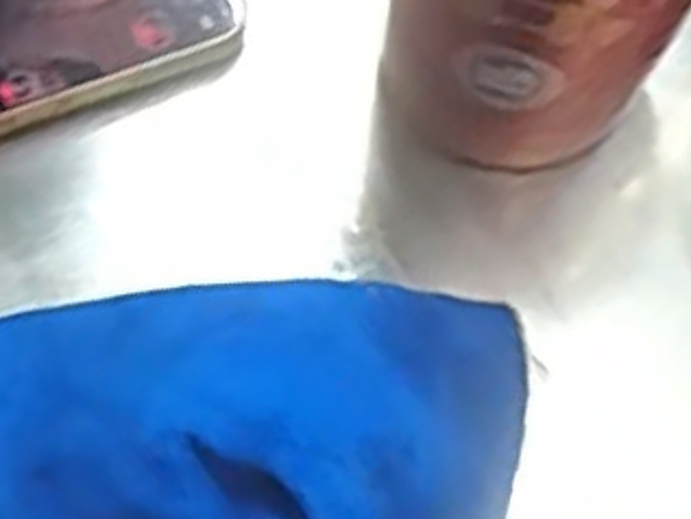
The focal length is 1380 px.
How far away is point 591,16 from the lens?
1.094ft

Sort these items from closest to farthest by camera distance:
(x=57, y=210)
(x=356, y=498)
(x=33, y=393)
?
1. (x=356, y=498)
2. (x=33, y=393)
3. (x=57, y=210)

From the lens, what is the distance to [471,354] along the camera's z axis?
1.127ft

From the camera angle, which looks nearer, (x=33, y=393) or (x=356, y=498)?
(x=356, y=498)

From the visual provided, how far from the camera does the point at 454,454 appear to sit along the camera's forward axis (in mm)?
323

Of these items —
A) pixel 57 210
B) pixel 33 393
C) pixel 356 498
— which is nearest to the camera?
pixel 356 498

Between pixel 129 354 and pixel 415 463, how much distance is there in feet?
0.25

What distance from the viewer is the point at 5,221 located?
1.269 feet

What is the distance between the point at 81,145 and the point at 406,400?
14.0 cm

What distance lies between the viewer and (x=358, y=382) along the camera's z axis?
0.32 meters

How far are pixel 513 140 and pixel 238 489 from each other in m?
0.14

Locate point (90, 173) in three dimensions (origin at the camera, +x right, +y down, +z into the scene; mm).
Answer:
(-75, -25, 401)

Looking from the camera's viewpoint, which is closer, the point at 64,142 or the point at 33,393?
the point at 33,393

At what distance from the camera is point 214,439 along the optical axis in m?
0.30

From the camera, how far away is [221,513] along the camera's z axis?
30.3 centimetres

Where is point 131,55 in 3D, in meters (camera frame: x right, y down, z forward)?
(-0.062, -0.059, 0.399)

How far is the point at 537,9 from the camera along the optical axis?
330mm

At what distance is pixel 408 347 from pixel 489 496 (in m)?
0.04

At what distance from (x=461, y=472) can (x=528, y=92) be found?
101 mm

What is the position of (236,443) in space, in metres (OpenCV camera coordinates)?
(-0.024, 0.040, 0.300)

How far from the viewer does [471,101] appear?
0.37 meters

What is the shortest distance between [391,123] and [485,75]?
0.05 metres
